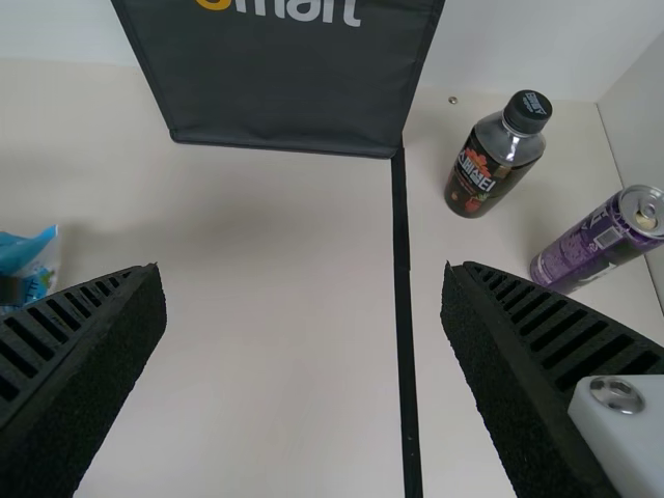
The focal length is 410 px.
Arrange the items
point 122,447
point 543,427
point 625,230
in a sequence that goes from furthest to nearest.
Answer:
point 122,447
point 625,230
point 543,427

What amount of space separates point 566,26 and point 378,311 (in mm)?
435

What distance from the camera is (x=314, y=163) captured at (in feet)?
1.740

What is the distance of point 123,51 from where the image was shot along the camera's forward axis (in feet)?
1.839

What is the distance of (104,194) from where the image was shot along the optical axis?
1.602 feet

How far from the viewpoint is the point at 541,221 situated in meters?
0.520

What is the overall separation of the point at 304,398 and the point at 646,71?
0.599 m

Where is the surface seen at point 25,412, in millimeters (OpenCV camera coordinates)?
(-48, 26, 63)

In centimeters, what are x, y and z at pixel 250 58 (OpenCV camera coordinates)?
(-8.3, -19.2, 41.0)

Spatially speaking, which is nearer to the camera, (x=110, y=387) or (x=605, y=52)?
(x=110, y=387)

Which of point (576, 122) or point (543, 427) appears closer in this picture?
point (543, 427)

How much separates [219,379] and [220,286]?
9.9 centimetres

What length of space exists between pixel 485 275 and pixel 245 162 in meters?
0.462

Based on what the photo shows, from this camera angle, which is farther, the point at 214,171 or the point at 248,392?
the point at 214,171

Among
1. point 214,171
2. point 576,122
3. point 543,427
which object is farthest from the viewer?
point 576,122

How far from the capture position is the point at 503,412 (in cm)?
7.6

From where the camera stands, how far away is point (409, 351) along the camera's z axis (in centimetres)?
43.5

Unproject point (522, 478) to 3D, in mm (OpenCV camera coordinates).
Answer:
(32, 39, 69)

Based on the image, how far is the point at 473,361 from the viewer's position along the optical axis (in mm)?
92

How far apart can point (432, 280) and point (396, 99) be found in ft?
0.688

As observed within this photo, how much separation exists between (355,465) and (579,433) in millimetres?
371

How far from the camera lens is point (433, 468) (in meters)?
0.389

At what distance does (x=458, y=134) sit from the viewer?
0.572 meters
